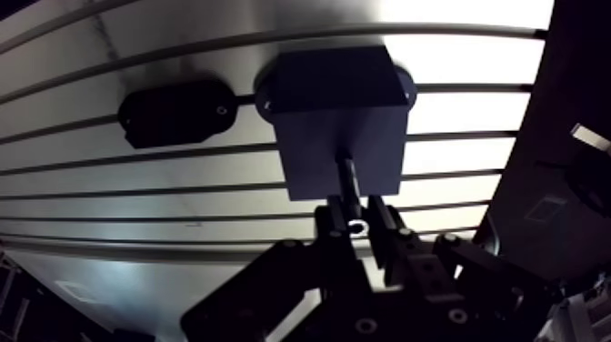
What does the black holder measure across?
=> 1.8 inches
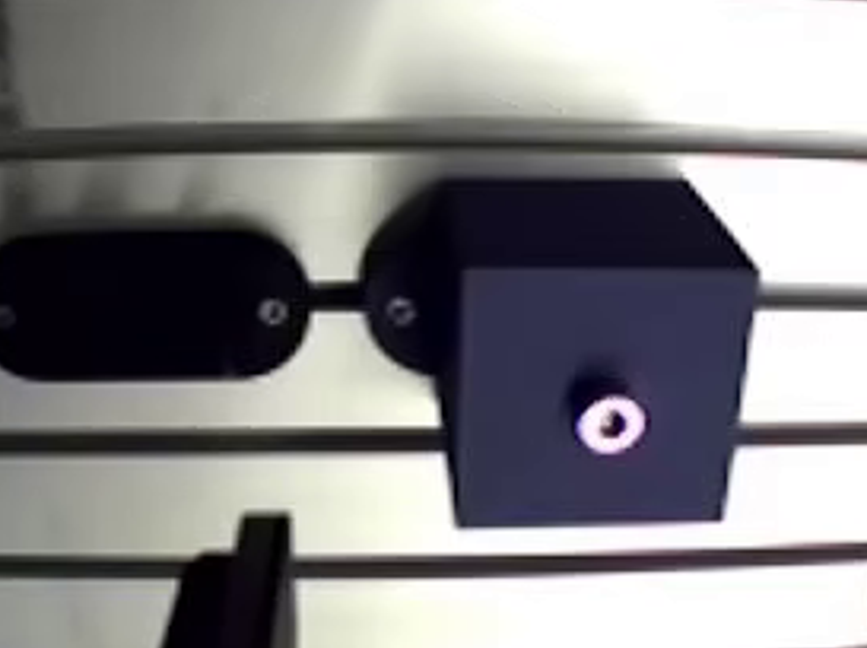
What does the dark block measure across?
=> 2.9 inches
